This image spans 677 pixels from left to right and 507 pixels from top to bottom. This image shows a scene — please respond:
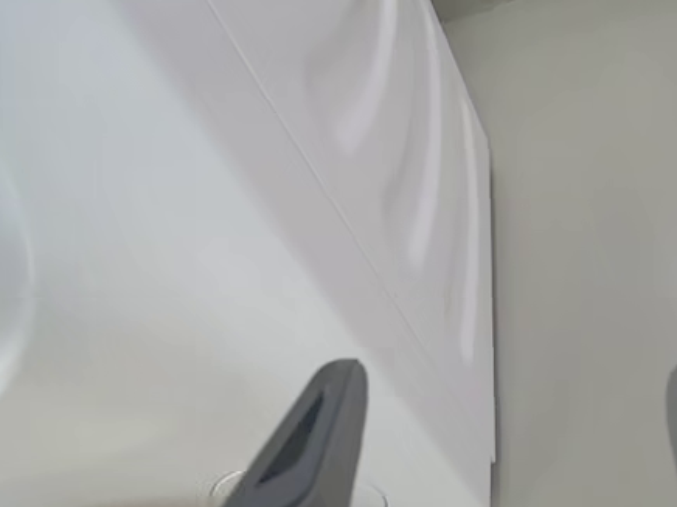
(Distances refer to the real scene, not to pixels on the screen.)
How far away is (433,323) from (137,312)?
0.167 m

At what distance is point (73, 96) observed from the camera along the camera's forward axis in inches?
10.90

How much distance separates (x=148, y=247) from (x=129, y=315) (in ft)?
0.155

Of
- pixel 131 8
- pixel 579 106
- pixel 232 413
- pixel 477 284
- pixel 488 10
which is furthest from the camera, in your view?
pixel 488 10

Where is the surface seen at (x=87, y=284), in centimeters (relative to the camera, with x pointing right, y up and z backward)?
(-10.4, -1.4, -34.6)

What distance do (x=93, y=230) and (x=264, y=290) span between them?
0.229 ft

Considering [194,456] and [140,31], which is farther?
[194,456]

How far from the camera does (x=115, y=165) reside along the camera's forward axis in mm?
296

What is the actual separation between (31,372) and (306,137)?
17.8cm

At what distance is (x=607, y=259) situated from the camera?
0.577 m

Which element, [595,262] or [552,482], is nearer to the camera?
[552,482]

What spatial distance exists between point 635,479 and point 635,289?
0.154 meters

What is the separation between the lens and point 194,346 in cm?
37.1

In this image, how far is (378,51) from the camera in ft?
1.534

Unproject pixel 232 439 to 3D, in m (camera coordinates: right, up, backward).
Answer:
(-0.056, -0.101, -0.430)

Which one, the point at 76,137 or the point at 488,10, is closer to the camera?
the point at 76,137

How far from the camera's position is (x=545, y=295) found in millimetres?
584

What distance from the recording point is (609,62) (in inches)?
29.06

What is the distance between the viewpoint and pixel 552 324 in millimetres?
562

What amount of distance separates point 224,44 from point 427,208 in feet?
0.738

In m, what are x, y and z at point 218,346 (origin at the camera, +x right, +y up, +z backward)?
(-0.054, -0.044, -0.369)

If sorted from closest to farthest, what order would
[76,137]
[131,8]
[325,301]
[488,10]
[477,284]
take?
1. [131,8]
2. [76,137]
3. [325,301]
4. [477,284]
5. [488,10]

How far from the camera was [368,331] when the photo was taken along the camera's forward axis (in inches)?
14.21
